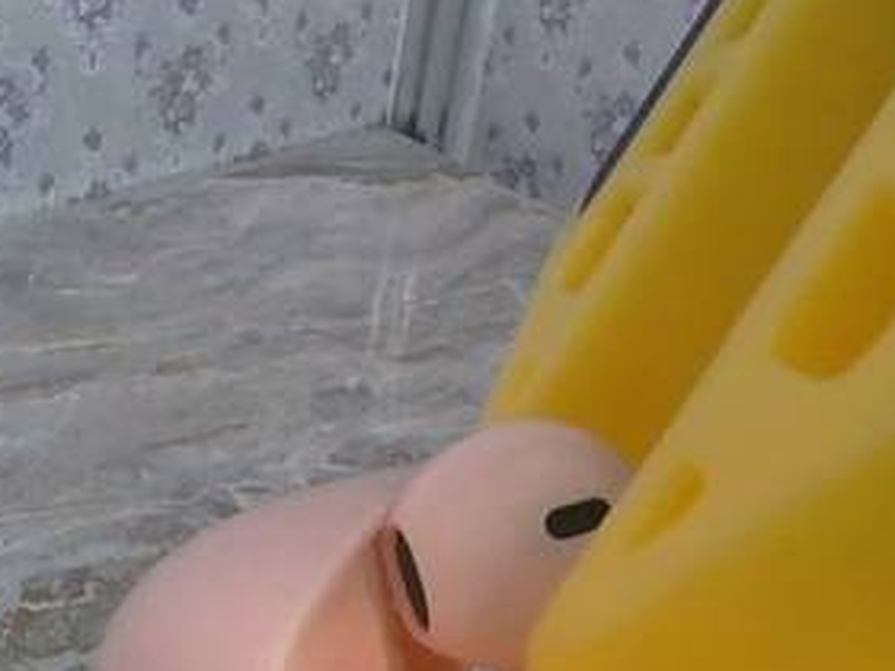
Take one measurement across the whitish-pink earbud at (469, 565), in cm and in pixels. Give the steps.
Physical size ≈ 1.5 cm
Endpoints: (423, 645), (551, 424)
Apparent size = √((551 − 423)² + (645 − 424)²) = 255 px
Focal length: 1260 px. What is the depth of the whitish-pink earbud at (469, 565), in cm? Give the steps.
Distance = focal length × physical size / apparent size = 1260 × 1.5 / 255 = 7.4 cm
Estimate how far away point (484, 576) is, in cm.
6.9
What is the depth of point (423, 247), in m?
0.656
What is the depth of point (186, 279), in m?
0.578
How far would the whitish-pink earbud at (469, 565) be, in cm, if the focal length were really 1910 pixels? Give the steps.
Distance = focal length × physical size / apparent size = 1910 × 1.5 / 255 = 11.2 cm
